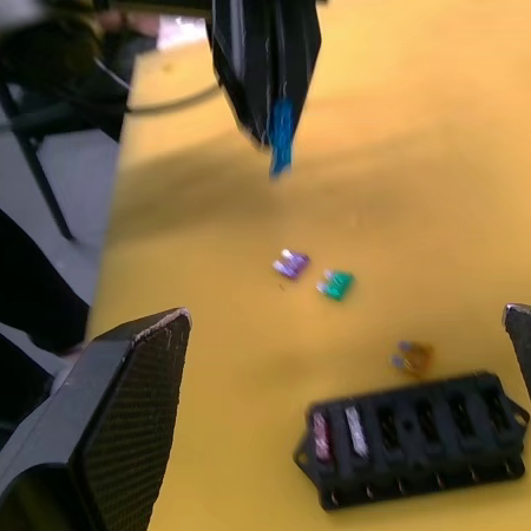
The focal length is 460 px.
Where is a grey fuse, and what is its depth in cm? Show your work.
Position in the image: (356, 433)
Edge pixels: (350, 406), (362, 457)
Apparent span = sqrt((362 - 350)**2 + (457 - 406)**2) = 52 px
Physical span ~ 2.2 cm
Depth = focal length * physical span / apparent span = 460 * 2.2 / 52 = 19.5 cm
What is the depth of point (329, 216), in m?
0.31
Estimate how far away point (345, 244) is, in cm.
29.3
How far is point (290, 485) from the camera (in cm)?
21.7
